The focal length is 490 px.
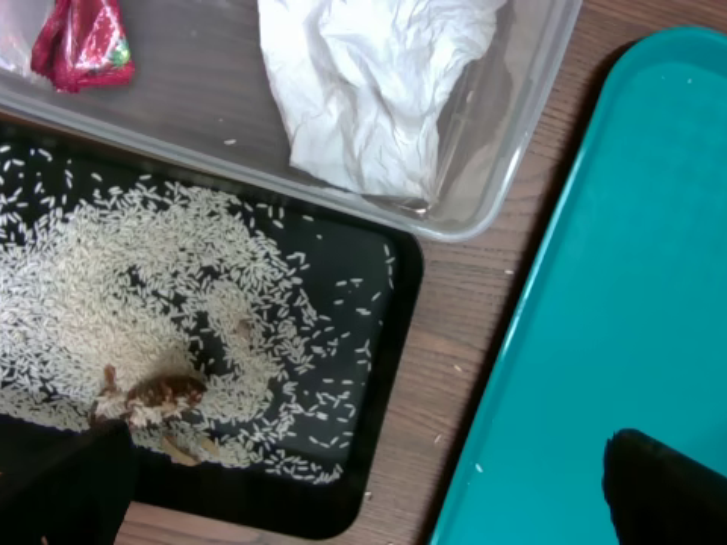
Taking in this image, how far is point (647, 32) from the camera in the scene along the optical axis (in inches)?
11.27

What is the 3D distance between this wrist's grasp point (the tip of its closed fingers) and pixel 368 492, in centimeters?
25.0

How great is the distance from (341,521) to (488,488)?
98mm

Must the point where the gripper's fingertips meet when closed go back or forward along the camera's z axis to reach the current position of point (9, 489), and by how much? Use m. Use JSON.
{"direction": "back", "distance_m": 0.030}

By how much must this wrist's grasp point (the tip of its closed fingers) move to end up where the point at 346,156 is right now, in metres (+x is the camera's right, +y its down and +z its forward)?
(-0.010, -0.099, 0.181)

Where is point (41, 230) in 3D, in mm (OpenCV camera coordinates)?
(-191, -25, 294)

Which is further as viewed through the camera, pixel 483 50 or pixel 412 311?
pixel 412 311

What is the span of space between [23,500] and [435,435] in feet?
0.905

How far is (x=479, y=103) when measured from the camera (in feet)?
0.945

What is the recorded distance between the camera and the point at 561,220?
0.291 meters

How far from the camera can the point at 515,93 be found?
0.950ft

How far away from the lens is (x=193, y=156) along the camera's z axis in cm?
28.9

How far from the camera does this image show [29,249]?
29.5 cm

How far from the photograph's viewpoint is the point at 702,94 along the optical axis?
289 mm

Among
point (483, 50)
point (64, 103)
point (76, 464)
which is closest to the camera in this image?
point (76, 464)

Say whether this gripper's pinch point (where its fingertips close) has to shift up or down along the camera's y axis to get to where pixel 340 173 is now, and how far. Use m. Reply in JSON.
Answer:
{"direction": "up", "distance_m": 0.090}

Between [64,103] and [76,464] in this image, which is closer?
[76,464]

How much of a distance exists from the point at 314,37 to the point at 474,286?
170 millimetres

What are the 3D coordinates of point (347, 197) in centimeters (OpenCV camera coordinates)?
(-0.9, -4.4, 29.0)

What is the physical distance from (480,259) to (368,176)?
87 millimetres

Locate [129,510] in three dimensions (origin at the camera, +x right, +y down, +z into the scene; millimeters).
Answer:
(-152, 155, 320)

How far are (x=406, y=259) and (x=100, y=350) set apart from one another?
0.195 metres

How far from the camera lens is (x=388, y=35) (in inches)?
9.93

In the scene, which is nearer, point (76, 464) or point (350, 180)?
point (76, 464)

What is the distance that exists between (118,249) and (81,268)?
0.086ft

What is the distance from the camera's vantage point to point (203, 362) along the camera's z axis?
0.304 m

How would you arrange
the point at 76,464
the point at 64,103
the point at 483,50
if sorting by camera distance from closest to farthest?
the point at 76,464 < the point at 483,50 < the point at 64,103
